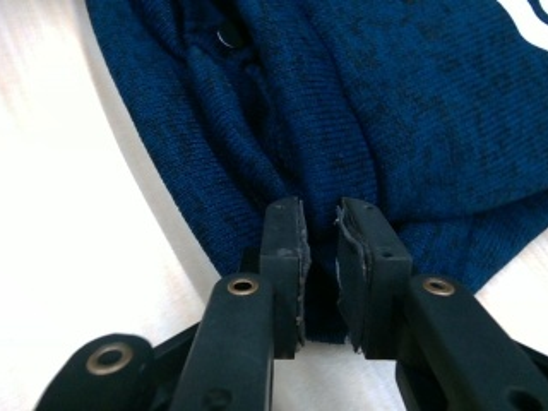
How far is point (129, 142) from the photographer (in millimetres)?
137

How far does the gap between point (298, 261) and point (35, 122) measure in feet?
0.387

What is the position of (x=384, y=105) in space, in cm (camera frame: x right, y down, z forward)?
(3.5, -3.1, 11.6)

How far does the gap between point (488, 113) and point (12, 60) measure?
174 millimetres

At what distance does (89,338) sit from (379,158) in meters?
0.096

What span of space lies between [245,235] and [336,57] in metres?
0.061

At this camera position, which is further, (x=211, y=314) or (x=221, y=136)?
(x=221, y=136)

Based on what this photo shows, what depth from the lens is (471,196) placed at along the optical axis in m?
0.114

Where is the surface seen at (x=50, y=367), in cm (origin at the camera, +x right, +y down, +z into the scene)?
(-6.2, 4.5, 10.4)

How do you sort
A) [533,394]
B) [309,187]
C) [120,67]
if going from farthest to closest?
[120,67] > [309,187] > [533,394]

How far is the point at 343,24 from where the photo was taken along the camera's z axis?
116 millimetres

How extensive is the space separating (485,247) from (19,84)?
0.562 feet

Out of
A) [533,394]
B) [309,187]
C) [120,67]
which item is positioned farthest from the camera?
[120,67]

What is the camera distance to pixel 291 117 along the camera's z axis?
9.7 centimetres

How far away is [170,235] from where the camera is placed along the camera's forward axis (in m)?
0.124

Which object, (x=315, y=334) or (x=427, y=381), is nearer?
(x=427, y=381)

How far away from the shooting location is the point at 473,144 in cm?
11.5

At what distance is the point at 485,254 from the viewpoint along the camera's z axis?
0.106 metres

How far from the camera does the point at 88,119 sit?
0.139 m

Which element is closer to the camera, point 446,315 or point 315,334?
point 446,315

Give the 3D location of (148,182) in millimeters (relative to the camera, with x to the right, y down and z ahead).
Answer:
(-44, -8, 131)

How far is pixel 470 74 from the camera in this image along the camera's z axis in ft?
0.390
